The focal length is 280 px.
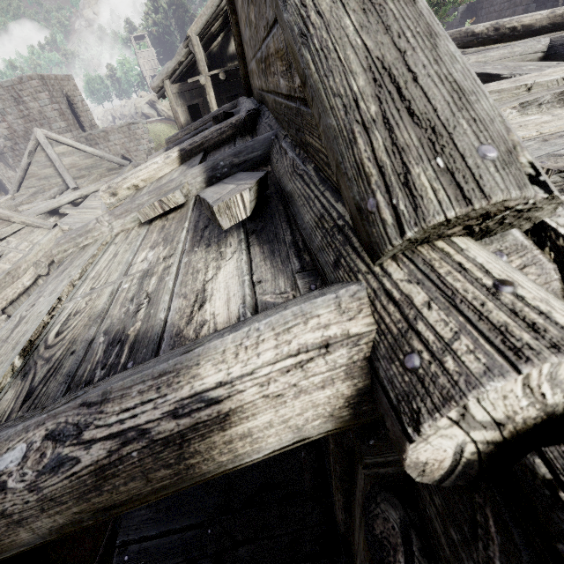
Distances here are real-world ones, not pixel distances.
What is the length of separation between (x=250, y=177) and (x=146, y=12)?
82646mm

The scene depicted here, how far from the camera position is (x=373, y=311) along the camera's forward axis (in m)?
0.70

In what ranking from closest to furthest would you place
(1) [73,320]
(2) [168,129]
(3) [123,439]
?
(3) [123,439] < (1) [73,320] < (2) [168,129]

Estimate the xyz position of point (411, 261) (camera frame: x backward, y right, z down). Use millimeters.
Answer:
(-670, 309, -49)

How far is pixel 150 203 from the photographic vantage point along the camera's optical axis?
7.77 feet

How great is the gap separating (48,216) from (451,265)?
19071mm

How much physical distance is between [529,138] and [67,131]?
3215cm

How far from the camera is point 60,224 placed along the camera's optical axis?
40.4ft

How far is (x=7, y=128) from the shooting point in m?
23.4

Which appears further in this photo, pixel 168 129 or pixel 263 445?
pixel 168 129

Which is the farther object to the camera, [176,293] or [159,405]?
[176,293]

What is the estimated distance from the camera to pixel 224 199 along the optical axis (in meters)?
1.30

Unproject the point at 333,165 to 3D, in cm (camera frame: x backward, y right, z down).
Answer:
(-91, 17, -38)

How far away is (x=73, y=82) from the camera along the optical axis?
26.4 metres

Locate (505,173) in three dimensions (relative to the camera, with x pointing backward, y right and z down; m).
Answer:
(-0.57, 0.46, -0.22)

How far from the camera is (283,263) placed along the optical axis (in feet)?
4.04

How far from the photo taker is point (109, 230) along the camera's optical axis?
2.62m

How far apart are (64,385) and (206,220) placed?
1236mm

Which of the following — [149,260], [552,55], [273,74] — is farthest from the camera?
[552,55]

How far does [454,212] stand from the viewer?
0.58m

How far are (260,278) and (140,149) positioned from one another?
3104 cm

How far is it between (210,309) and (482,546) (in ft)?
3.44

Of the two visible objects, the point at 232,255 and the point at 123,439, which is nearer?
the point at 123,439
